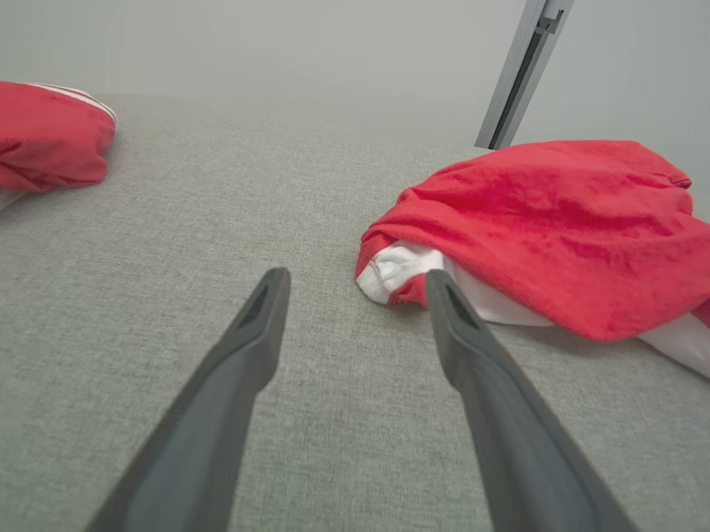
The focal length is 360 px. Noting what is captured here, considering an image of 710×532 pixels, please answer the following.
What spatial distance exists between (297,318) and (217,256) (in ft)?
0.207

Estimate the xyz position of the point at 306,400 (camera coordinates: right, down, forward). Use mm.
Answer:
(-20, 56, 153)

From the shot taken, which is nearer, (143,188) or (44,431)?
(44,431)

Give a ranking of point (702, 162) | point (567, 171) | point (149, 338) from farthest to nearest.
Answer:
1. point (702, 162)
2. point (567, 171)
3. point (149, 338)

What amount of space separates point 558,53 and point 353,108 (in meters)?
0.372

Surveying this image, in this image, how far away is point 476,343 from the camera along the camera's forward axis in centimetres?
7.8

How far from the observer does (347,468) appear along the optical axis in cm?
13.7

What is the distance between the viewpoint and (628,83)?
60.9 centimetres

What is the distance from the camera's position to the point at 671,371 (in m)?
0.182

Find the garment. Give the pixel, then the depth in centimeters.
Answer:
[577, 236], 20.1 centimeters

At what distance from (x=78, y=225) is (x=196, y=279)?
3.46 inches

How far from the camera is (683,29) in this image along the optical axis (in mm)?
546

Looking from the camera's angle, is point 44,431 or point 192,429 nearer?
point 192,429

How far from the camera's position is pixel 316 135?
1.163 feet

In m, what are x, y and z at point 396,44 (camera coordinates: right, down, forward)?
(0.071, -0.380, 0.604)

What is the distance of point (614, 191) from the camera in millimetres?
217

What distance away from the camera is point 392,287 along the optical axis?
6.93 inches

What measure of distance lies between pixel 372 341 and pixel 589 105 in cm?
71.8
